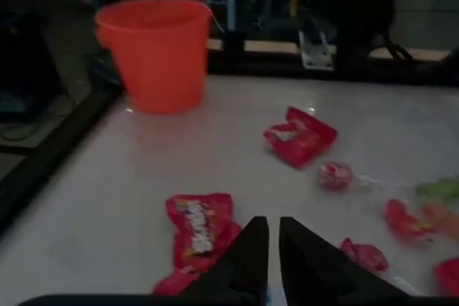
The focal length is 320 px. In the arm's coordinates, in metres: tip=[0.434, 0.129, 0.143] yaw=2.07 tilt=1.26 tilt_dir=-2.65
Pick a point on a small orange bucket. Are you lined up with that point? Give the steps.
Small orange bucket: pixel (152, 32)
Going straight down, the gripper lands: below the picture
Error right in the picture: about -0.120 m
Error up in the picture: about 0.314 m
Picture right, in the arm's axes = (cos(yaw), sin(yaw)) = (cos(2.07), sin(2.07)) = (-0.479, 0.878)
Picture up, in the arm's axes = (-sin(yaw), cos(yaw)) = (-0.878, -0.479)
Move = error right * picture right + error up * picture up = -0.120 * (-0.479, 0.878) + 0.314 * (-0.878, -0.479) = (-0.218, -0.256) m
Goal = tip + move = (0.434, 0.129) + (-0.218, -0.256) = (0.216, -0.127) m
Length of the move = sqrt((-0.218)^2 + (-0.256)^2) = 0.336 m
Lined up (within 0.02 m)? 0.336 >= 0.02, so no
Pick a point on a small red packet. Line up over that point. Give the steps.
Small red packet: pixel (299, 139)
Going straight down, the gripper lands: below the picture
Error right in the picture: about 0.048 m
Error up in the picture: about 0.244 m
Picture right, in the arm's axes = (cos(yaw), sin(yaw)) = (cos(2.07), sin(2.07)) = (-0.479, 0.878)
Picture up, in the arm's axes = (-sin(yaw), cos(yaw)) = (-0.878, -0.479)
Move = error right * picture right + error up * picture up = 0.048 * (-0.479, 0.878) + 0.244 * (-0.878, -0.479) = (-0.237, -0.075) m
Goal = tip + move = (0.434, 0.129) + (-0.237, -0.075) = (0.197, 0.054) m
Length of the move = sqrt((-0.237)^2 + (-0.075)^2) = 0.249 m
Lined up already (within 0.02 m)? 0.249 >= 0.02, so no
